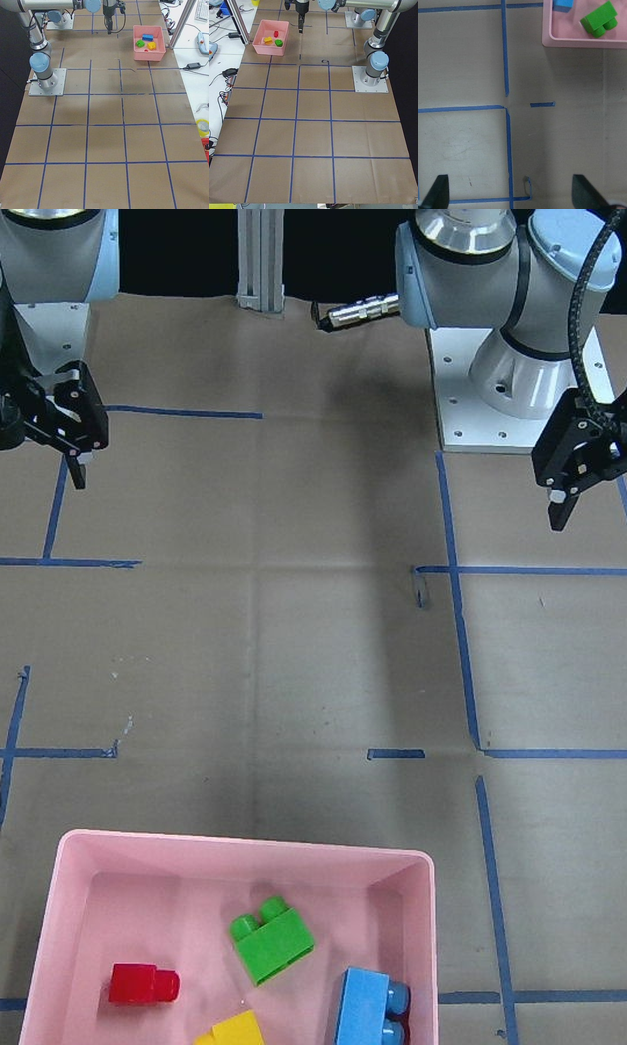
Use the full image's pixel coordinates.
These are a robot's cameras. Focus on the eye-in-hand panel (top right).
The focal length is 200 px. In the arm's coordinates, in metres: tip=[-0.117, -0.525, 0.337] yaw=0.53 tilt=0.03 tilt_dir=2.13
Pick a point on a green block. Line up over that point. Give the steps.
Green block: pixel (599, 18)
Where the gripper would land: (501, 118)
Error right in the image ~ 0.220 m
Error up in the image ~ 0.227 m
Image right, in the arm's axes = (cos(yaw), sin(yaw)) = (cos(0.53), sin(0.53)) = (0.863, 0.506)
Image up, in the arm's axes = (-sin(yaw), cos(yaw)) = (-0.506, 0.863)
Move = error right * image right + error up * image up = 0.220 * (0.863, 0.506) + 0.227 * (-0.506, 0.863) = (0.075, 0.307) m
Goal = tip + move = (-0.117, -0.525) + (0.075, 0.307) = (-0.042, -0.218) m
Length of the move = sqrt(0.075**2 + 0.307**2) = 0.316 m
Lined up already (within 0.02 m)? 0.316 >= 0.02, so no
